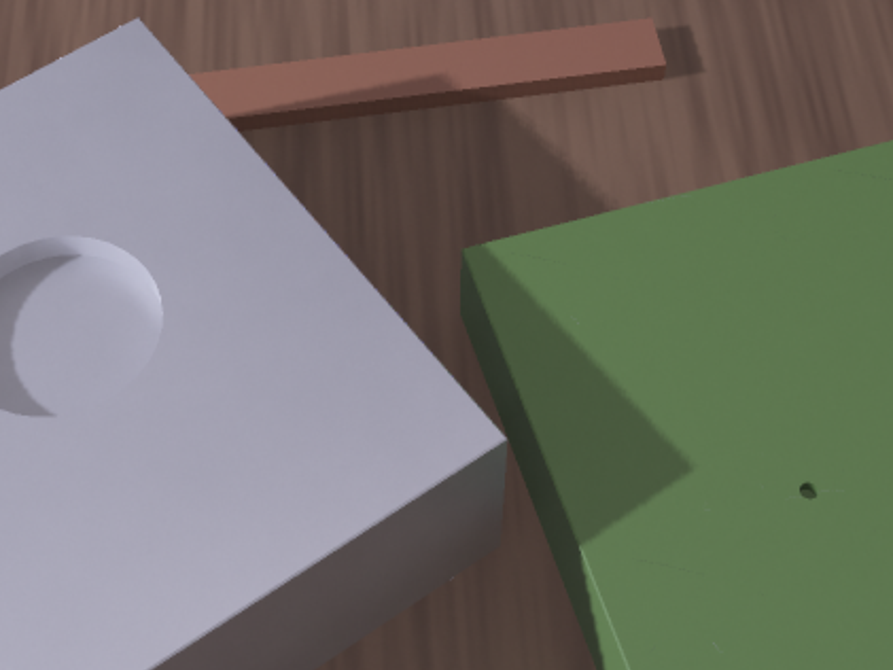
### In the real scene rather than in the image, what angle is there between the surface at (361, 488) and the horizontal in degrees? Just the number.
0

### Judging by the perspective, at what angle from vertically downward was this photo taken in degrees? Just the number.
33

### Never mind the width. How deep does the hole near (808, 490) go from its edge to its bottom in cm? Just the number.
0.4

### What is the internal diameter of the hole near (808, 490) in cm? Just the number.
0.4

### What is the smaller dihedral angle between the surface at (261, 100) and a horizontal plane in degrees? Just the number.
0

